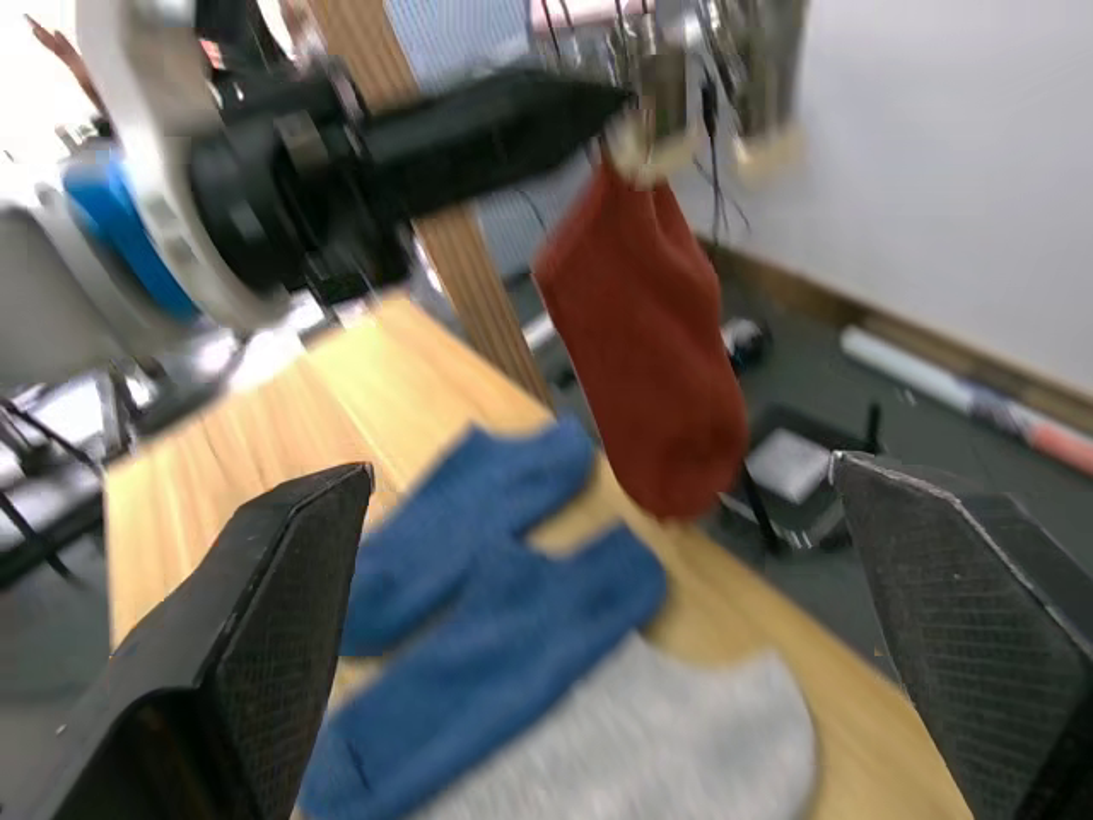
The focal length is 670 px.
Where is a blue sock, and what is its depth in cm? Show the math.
Position in the image: (537, 619)
Endpoints: (433, 632), (521, 730)
Apparent span = √((521 - 433)² + (730 - 632)²) = 132 px
Physical span ≈ 6.7 cm
Distance from the camera = focal length × physical span / apparent span = 670 × 6.7 / 132 = 34.0 cm
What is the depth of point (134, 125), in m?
0.152
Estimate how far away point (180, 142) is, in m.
0.160
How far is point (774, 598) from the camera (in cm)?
31.8
